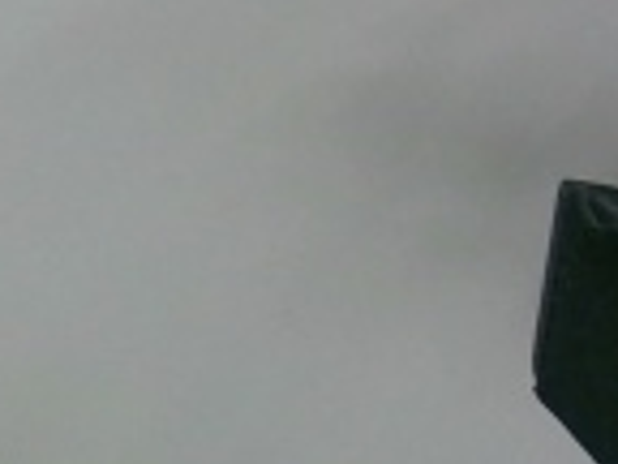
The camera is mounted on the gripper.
As far as I can tell, point (x=345, y=255) is 30.0 cm from the camera.
Point (x=418, y=375) is at a depth of 26.6 cm.
Point (x=504, y=410) sits 26.2 cm from the camera.
Looking through the camera, point (x=598, y=436) is about 9.6 cm away.
